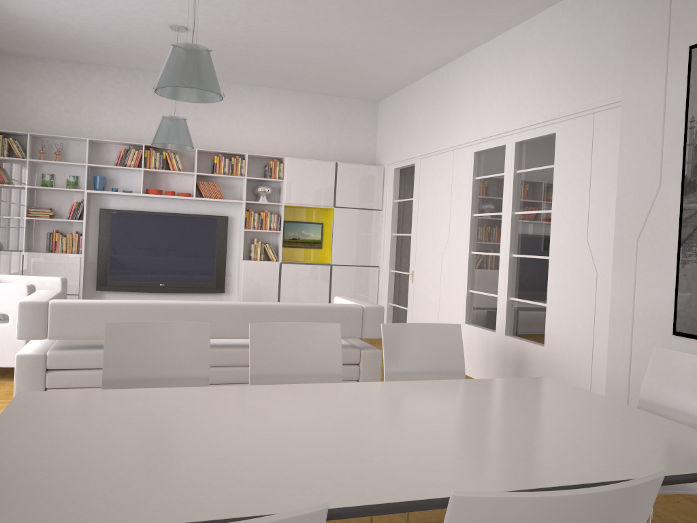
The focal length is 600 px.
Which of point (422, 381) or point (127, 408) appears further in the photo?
point (422, 381)

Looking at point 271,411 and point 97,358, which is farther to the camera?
point 97,358

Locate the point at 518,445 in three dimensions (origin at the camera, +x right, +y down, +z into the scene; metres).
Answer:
(0.55, 0.64, 1.95)

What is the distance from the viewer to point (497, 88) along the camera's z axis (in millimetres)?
6061

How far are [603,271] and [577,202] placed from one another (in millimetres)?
629

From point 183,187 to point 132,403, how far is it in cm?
638

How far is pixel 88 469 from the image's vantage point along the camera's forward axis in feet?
5.20

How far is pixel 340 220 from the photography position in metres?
8.68

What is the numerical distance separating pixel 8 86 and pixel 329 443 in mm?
7627

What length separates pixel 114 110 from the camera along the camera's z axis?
316 inches

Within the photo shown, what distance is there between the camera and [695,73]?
12.0 ft

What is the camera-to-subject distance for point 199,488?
4.93ft

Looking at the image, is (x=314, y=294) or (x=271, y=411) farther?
(x=314, y=294)

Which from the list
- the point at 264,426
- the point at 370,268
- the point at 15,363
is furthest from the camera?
the point at 370,268

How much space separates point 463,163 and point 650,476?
568cm

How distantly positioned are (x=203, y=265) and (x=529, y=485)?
281 inches

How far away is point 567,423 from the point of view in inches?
87.8

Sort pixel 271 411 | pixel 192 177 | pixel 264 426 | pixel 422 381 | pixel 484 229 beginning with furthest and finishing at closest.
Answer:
pixel 192 177
pixel 484 229
pixel 422 381
pixel 271 411
pixel 264 426

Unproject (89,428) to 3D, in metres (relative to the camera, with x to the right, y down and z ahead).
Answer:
(-0.82, 0.57, 1.92)

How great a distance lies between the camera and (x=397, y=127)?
8473mm

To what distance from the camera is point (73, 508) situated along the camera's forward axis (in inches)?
53.6

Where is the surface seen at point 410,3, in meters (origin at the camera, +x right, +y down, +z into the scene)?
(0.55, -2.19, 5.38)

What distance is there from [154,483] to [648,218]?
3.55 m
